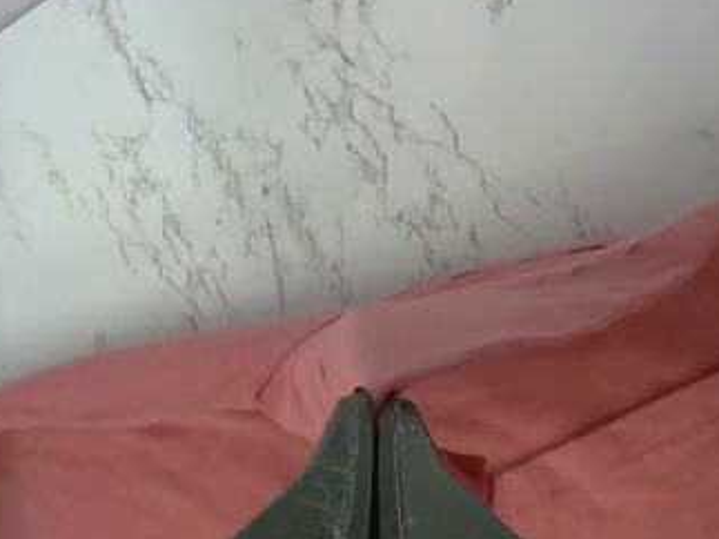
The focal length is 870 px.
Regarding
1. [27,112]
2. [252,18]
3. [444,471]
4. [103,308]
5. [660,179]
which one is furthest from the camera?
[27,112]

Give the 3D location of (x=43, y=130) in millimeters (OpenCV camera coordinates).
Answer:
(-206, -90, 576)

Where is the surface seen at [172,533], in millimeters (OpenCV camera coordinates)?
(-106, 150, 493)

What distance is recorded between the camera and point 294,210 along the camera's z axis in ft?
1.454

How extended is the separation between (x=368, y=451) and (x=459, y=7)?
0.307 meters

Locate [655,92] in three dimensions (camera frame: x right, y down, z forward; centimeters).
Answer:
(11.4, -6.8, 33.2)

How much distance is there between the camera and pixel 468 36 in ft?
1.256

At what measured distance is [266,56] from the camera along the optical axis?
456 millimetres

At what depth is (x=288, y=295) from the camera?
0.446 metres

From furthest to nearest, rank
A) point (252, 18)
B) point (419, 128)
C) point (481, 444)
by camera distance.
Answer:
point (252, 18) → point (419, 128) → point (481, 444)

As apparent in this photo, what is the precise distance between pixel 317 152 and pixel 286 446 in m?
0.149

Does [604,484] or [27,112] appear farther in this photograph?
[27,112]

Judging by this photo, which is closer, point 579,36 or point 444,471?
point 444,471

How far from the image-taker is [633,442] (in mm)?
324

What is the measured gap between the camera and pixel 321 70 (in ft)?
1.423

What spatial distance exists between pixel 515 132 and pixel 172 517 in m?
0.291

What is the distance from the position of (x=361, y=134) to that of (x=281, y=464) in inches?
6.70

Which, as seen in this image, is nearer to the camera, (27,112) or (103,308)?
(103,308)

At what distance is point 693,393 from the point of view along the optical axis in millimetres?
312

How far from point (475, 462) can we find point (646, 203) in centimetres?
12.7

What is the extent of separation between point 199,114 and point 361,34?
0.379 feet

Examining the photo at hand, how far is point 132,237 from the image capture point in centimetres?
52.1

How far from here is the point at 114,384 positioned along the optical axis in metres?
0.455
